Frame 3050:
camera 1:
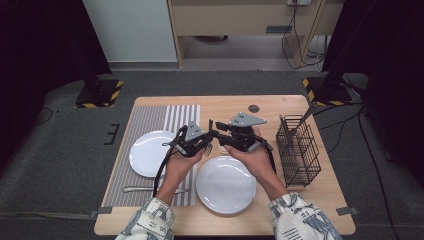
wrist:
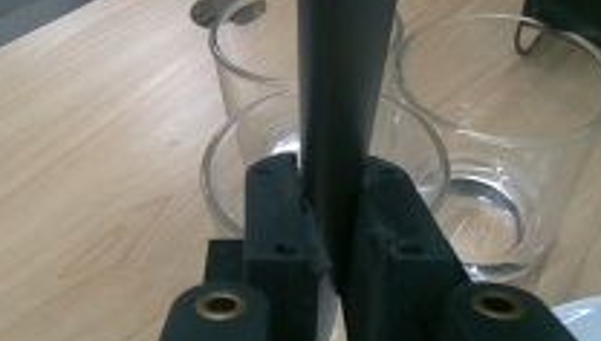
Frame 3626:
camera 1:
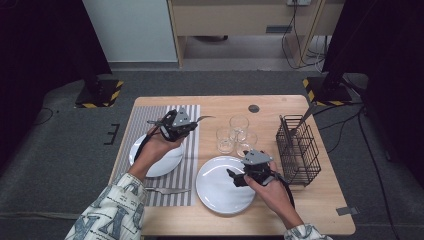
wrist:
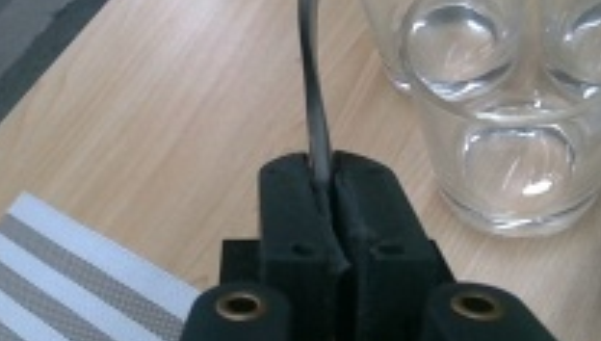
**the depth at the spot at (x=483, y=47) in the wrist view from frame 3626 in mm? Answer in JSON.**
{"value_mm": 262}

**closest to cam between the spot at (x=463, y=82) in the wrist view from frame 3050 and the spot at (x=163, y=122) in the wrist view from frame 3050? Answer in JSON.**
{"value": "spot at (x=463, y=82) in the wrist view from frame 3050"}

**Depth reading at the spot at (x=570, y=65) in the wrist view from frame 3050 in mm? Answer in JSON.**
{"value_mm": 231}

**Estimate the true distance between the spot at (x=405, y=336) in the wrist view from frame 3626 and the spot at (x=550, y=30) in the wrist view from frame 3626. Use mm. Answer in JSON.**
{"value_mm": 208}

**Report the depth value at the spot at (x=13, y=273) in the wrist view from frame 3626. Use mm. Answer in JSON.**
{"value_mm": 306}

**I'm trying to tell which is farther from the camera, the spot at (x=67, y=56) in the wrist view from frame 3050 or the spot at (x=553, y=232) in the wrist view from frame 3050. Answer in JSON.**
{"value": "spot at (x=67, y=56) in the wrist view from frame 3050"}

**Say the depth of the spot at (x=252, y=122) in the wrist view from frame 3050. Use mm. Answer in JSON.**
{"value_mm": 210}

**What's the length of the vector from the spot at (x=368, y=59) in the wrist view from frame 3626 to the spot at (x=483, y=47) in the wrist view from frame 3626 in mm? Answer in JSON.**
{"value_mm": 73}

